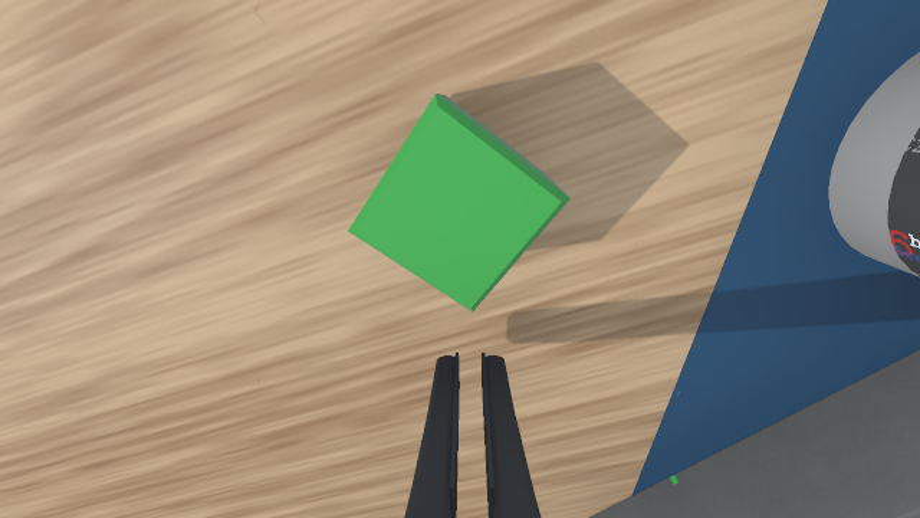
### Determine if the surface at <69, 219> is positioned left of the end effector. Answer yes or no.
yes

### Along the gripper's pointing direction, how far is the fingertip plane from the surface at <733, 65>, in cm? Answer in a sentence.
In the pointing direction, the distance still to close between the jaws and the surface at <733, 65> is 1.8 centimetres.

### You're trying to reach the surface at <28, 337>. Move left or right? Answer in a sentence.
To line up with the surface at <28, 337>, the gripper must shift left.

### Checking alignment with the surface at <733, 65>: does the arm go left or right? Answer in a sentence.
To reach the surface at <733, 65>, the hand has to go right.

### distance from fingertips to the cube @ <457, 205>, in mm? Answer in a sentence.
The gap from the gripper tips to the cube @ <457, 205> is around 51 millimetres.

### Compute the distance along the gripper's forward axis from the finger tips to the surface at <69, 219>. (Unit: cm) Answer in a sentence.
Counting only the direction the gripper points, the surface at <69, 219> is ahead of the jaw tips by 1.8 centimetres.

